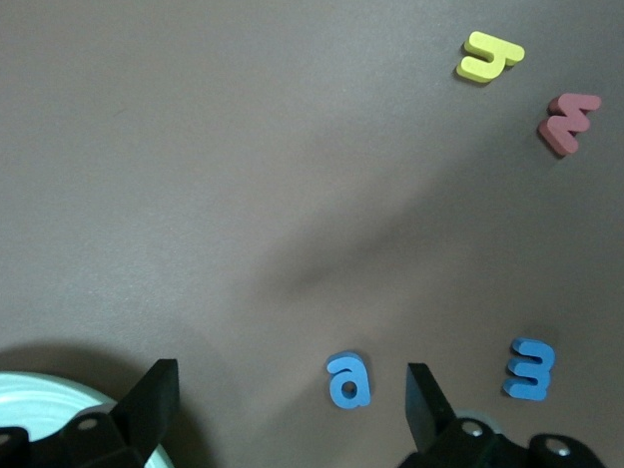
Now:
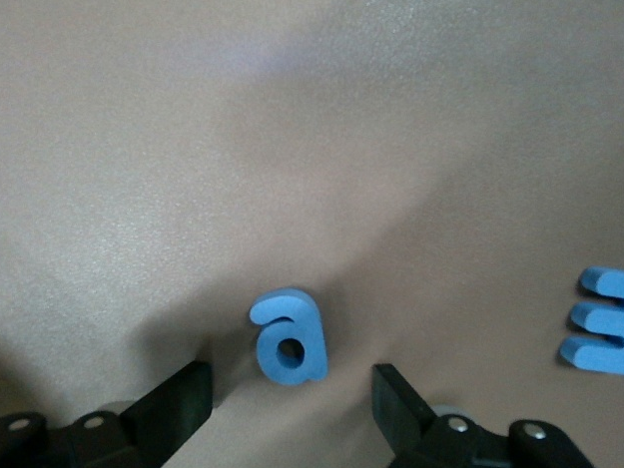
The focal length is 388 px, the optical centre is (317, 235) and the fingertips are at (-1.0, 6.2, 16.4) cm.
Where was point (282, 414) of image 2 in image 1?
[342, 426]
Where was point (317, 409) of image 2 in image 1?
[364, 423]
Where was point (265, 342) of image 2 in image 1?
[335, 383]
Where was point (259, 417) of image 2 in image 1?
[329, 427]
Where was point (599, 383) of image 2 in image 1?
[526, 406]
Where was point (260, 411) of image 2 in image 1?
[329, 424]
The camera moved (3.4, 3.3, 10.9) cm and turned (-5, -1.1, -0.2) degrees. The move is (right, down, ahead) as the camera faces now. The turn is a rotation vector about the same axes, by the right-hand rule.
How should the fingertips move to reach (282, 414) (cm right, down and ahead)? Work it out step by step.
Same point in image 1: (342, 426)
Lens distortion: small
Corrected for the turn = (342, 426) rotated by (5, 1.1, 0.2) degrees = (348, 386)
Disparity in x = 348 - 282 = 66 px
Pixels from centre = 348 - 317 = 31 px
Depth = (focal length * move right - pixels from centre * move ahead) / disparity = (388 * 3.4 - 31 * 10.9) / 66 = (1319.2 - 337.9) / 66 = 981.3 / 66 = 14.9 cm
Right of the camera = (x - centre x) * depth / focal length = (282 - 317) * 14.9 / 388 = -1.3 cm
Down from the camera = (y - centre y) * depth / focal length = (414 - 235) * 14.9 / 388 = 6.9 cm
From the fingertips = (right, down, depth) - fingertips = (-1.3, 6.9, 14.9) - (-1.0, 6.2, 16.4) = (-0.3, 0.7, -1.5) cm
Would the fingertips close on that exact spot? yes
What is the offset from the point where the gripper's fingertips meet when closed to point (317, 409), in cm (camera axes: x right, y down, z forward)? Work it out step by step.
Same point in image 1: (364, 423)
Lens distortion: small
Corrected for the turn = (364, 423) rotated by (5, 1.1, 0.2) degrees = (369, 383)
Disparity in x = 369 - 317 = 52 px
Pixels from centre = 369 - 317 = 52 px
Depth = (focal length * move right - pixels from centre * move ahead) / disparity = (388 * 3.4 - 52 * 10.9) / 52 = (1319.2 - 566.8) / 52 = 752.4 / 52 = 14.5 cm
Right of the camera = (x - centre x) * depth / focal length = (317 - 317) * 14.5 / 388 = 0.0 cm
Down from the camera = (y - centre y) * depth / focal length = (409 - 235) * 14.5 / 388 = 6.5 cm
From the fingertips = (right, down, depth) - fingertips = (0.0, 6.5, 14.5) - (-1.0, 6.2, 16.4) = (1.0, 0.3, -1.9) cm
Would the fingertips close on that exact spot? yes
